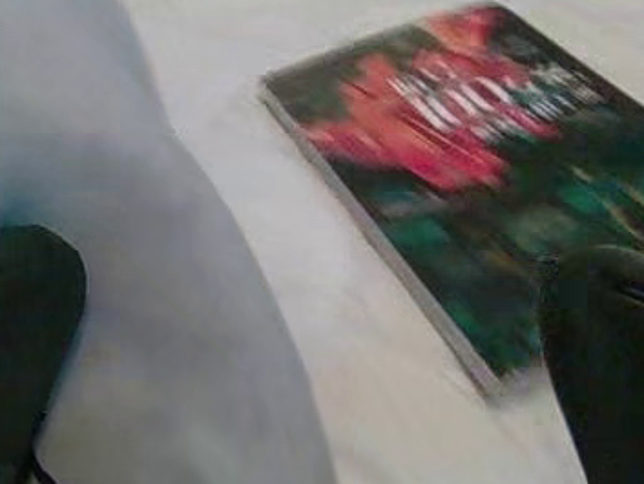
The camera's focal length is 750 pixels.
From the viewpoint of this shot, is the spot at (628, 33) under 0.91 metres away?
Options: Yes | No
Yes
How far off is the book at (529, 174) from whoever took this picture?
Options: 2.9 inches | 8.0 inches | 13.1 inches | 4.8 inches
13.1 inches
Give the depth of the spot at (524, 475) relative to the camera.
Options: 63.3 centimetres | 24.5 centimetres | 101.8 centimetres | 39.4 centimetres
24.5 centimetres
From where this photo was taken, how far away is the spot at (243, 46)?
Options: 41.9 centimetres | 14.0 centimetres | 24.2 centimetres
41.9 centimetres
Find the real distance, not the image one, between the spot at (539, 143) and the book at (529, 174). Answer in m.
0.023 metres
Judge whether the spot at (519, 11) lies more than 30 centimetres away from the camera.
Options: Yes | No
Yes
